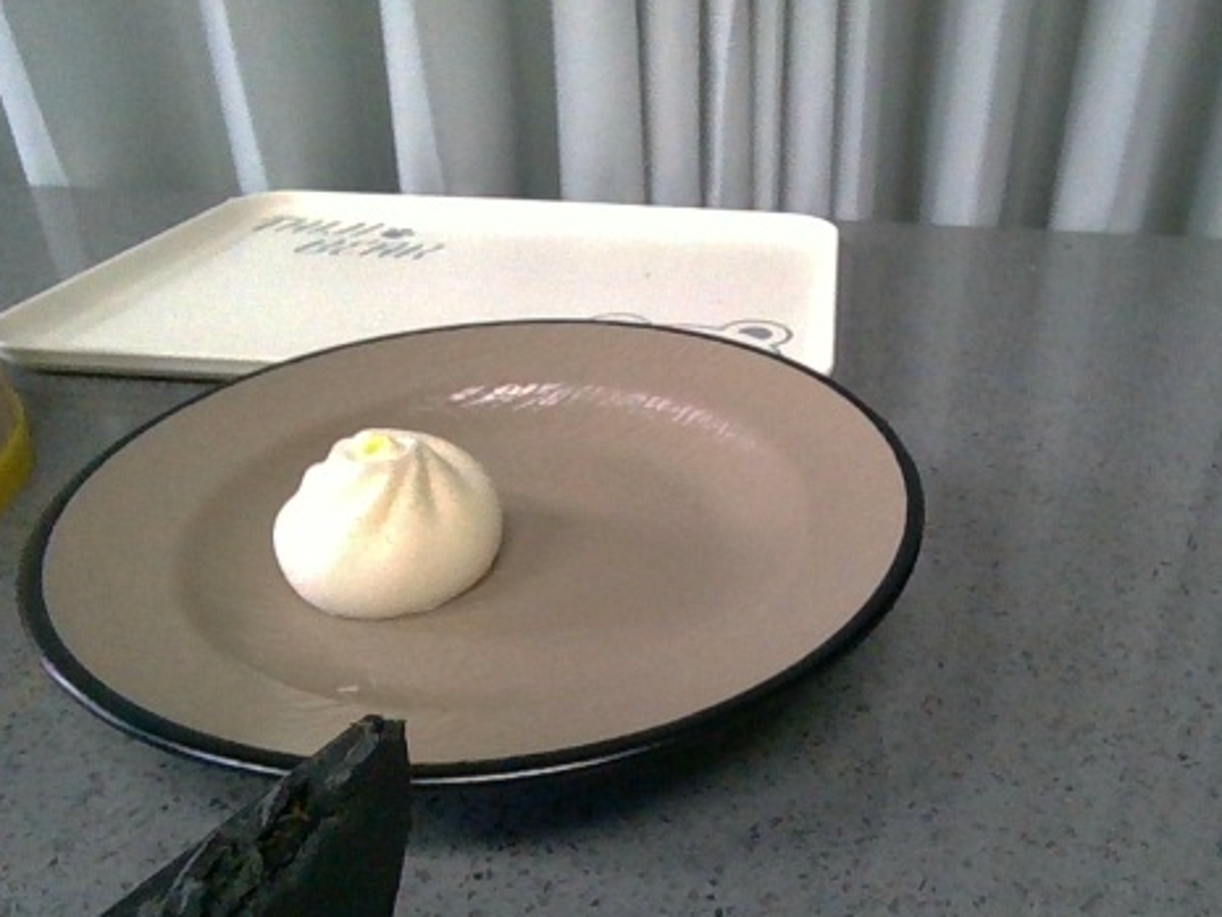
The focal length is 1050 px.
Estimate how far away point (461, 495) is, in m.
0.27
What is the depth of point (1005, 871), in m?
0.23
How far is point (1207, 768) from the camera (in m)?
0.26
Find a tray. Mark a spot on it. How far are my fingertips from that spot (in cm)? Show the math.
Where the fingertips would meet: at (808, 749), depth ≈ 10.0 cm
Tray: at (279, 277), depth ≈ 57.9 cm
Forward = object depth - fingertip depth = 57.9 - 10.0 = 47.9 cm
Right of the fingertips ≈ -25.6 cm
Down from the fingertips ≈ -15.5 cm
Straight-line distance = √(forward² + right² + down²) = √(47.9² + (-25.6)² + (-15.5)²) = 56.5 cm
